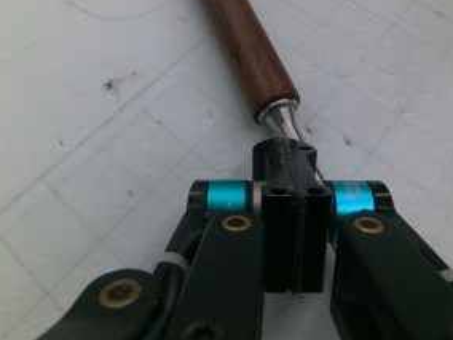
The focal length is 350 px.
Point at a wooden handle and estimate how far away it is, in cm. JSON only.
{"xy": [241, 35], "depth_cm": 11.6}
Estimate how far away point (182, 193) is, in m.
0.112
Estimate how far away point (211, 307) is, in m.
0.048
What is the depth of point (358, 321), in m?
0.067
